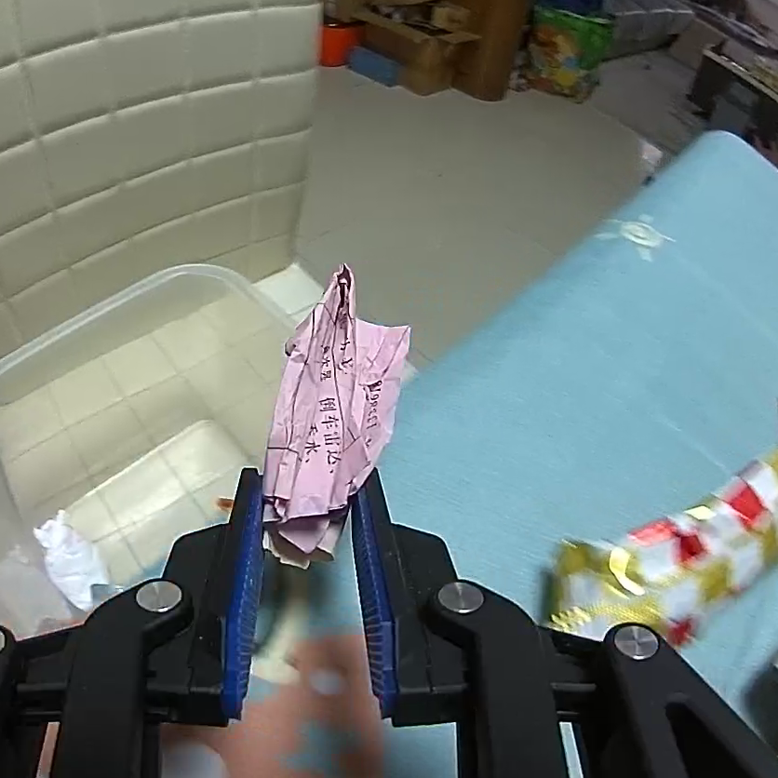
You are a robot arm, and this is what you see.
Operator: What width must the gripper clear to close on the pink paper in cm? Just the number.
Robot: 2.6
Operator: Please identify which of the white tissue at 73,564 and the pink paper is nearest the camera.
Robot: pink paper
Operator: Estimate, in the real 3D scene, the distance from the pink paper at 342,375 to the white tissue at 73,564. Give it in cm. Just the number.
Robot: 36.9
